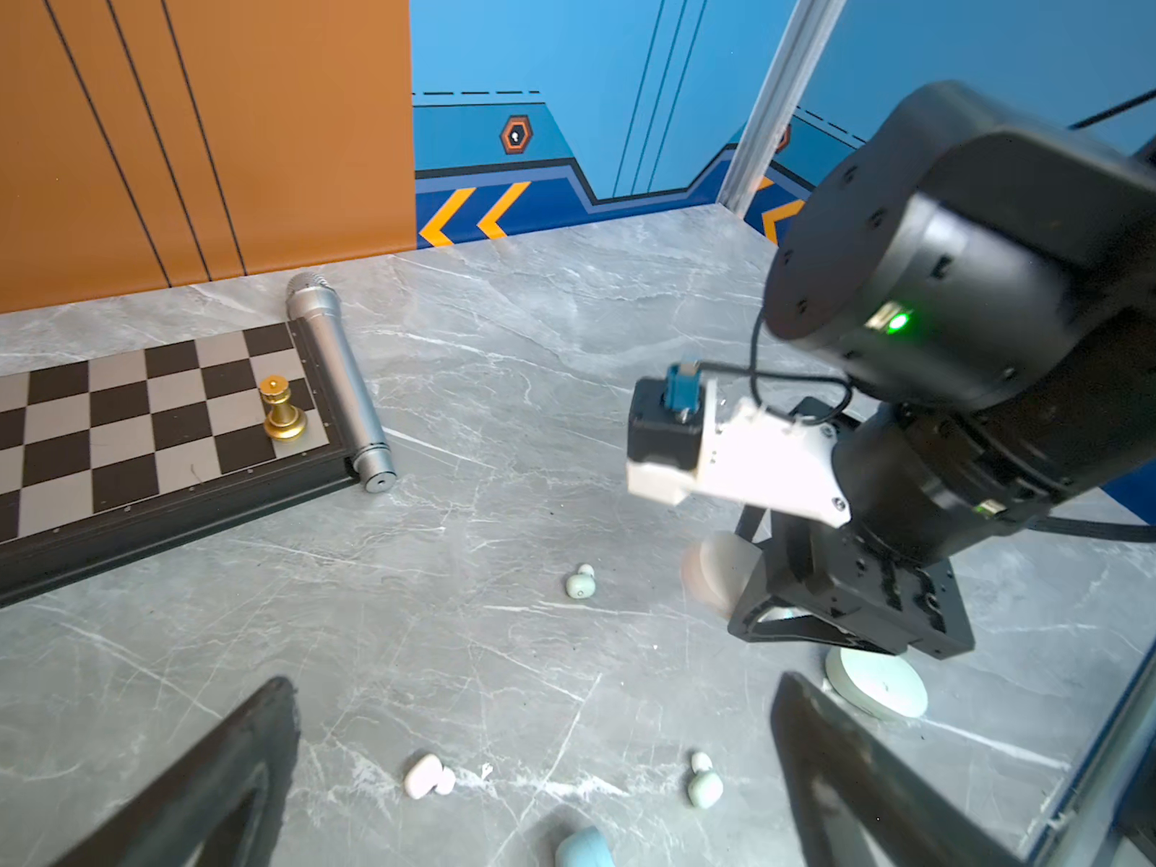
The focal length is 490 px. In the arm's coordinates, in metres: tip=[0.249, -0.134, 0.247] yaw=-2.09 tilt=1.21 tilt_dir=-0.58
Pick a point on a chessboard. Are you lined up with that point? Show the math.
Chessboard: pixel (35, 477)
Going straight down, the gripper lands at: (464, 832)
Gap right in the image: about -0.291 m
Gap up in the image: about 0.165 m
Image right, in the arm's axes = (cos(yaw), sin(yaw)) = (cos(-2.09), sin(-2.09)) = (-0.496, -0.868)
Image up, in the arm's axes = (-sin(yaw), cos(yaw)) = (0.868, -0.496)
Move = gap right * image right + gap up * image up = -0.291 * (-0.496, -0.868) + 0.165 * (0.868, -0.496) = (0.288, 0.171) m
Target = tip + move = (0.249, -0.134) + (0.288, 0.171) = (0.537, 0.037) m
Distance to move = sqrt(0.288^2 + 0.171^2) = 0.335 m
Lined up (within 0.02 m)? 0.335 >= 0.02, so no
